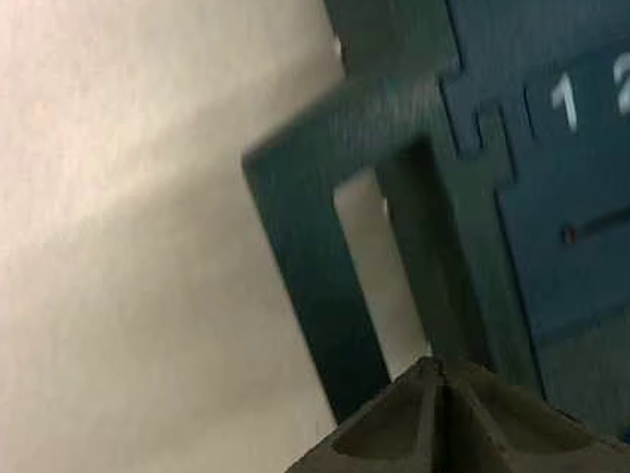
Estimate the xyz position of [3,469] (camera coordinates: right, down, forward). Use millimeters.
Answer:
(-103, 78, 225)

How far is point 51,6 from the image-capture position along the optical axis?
0.202 metres

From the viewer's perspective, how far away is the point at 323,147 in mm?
129

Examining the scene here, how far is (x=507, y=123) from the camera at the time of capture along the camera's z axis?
0.432 ft

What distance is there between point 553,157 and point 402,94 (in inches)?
1.42

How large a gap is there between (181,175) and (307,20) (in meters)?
0.064

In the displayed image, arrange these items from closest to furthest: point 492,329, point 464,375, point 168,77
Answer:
point 464,375, point 492,329, point 168,77

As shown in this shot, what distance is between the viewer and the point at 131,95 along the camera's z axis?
0.683 feet

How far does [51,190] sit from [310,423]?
117 millimetres

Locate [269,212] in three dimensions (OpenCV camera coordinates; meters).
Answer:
(-0.009, -0.005, 0.130)

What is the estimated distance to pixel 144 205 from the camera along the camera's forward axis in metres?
0.214

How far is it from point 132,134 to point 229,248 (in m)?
0.046

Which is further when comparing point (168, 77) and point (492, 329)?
point (168, 77)

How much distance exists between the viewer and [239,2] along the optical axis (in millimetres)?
206

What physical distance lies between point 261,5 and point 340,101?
9.3 cm

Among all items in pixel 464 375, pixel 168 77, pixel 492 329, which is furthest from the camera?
pixel 168 77

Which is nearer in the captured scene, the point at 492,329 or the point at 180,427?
the point at 492,329

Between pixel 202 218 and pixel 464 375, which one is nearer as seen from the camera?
pixel 464 375

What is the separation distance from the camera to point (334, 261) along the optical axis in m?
0.134

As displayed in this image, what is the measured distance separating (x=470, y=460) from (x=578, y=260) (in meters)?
0.058

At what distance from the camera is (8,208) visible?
210 mm

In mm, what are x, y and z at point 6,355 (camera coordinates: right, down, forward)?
(-98, 39, 218)

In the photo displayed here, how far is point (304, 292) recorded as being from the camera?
0.134 m
